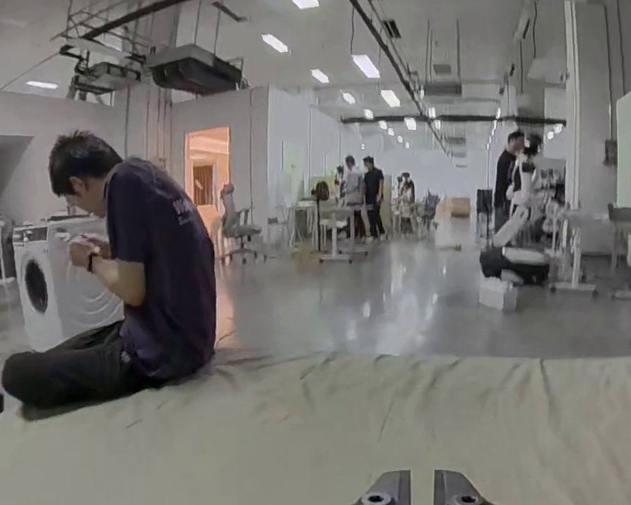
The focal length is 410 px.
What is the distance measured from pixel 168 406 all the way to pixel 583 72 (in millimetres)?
6200

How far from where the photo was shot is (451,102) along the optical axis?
687.2 cm

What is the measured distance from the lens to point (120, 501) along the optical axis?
1.546 feet

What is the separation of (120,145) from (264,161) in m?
2.824

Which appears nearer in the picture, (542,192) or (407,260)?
(542,192)

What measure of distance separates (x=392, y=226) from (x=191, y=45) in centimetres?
455.8

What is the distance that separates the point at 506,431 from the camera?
1.855 ft

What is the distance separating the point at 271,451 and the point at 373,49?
300.68 inches

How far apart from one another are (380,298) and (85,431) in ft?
9.846

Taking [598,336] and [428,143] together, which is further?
[428,143]

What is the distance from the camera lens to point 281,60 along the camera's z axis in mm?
7307

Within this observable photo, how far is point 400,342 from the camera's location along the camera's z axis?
2419 mm

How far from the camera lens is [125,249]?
2.851 feet

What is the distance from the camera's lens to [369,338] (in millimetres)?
2540

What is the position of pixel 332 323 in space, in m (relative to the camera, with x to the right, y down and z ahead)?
(0.120, 0.511, 2.936)

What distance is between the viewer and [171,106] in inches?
295.57

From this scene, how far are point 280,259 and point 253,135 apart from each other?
2446mm

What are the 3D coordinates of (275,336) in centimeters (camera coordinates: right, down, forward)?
(-28.4, 56.0, 272.8)

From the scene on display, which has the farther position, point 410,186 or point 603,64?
point 410,186

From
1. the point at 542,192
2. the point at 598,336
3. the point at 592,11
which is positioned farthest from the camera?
the point at 592,11

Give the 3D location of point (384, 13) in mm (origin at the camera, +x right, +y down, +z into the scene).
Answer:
(1009, -4409, 6670)

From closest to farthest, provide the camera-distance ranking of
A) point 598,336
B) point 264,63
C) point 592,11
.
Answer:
point 598,336, point 592,11, point 264,63

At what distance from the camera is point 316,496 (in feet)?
1.559
